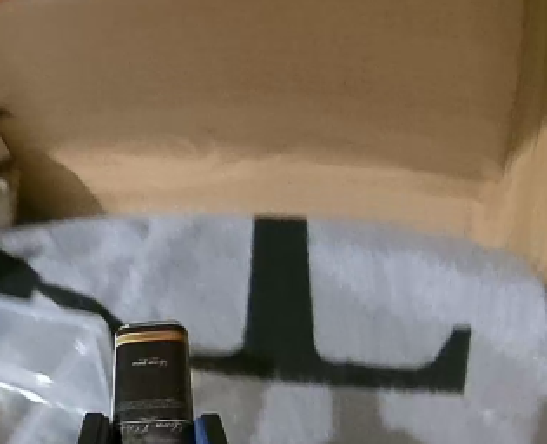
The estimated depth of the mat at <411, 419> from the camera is 212mm.
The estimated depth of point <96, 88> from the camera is 327mm.
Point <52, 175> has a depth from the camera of 362mm.
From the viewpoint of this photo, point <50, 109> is 333mm away.
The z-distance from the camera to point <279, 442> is 197mm.
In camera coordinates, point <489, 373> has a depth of 238mm.
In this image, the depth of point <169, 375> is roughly 111mm.
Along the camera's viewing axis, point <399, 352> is 250mm out.
